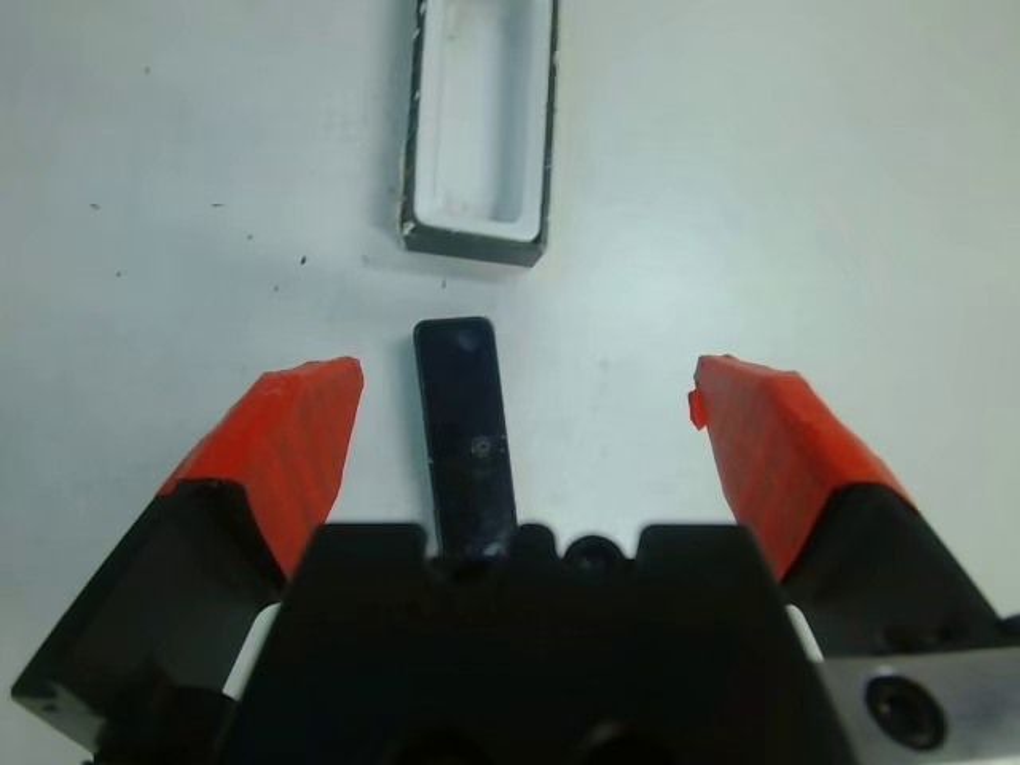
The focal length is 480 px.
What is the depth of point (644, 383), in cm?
19.5
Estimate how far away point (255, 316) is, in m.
0.158
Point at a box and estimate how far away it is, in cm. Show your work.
Pixel: (478, 128)
Edge pixels: (406, 125), (551, 134)
Span in the image = √((551 - 406)² + (134 - 125)²) = 145 px
Actual span ≈ 4.8 cm
Depth = focal length × actual span / span in the image = 480 × 4.8 / 145 = 15.9 cm
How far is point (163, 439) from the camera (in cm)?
15.2
